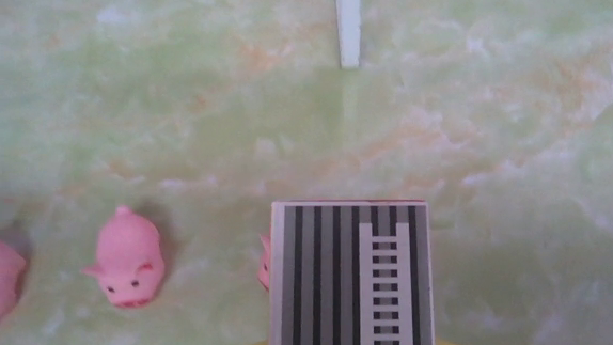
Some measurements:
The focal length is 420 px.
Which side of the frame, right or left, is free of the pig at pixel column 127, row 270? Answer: right
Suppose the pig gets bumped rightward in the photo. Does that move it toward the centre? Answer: yes
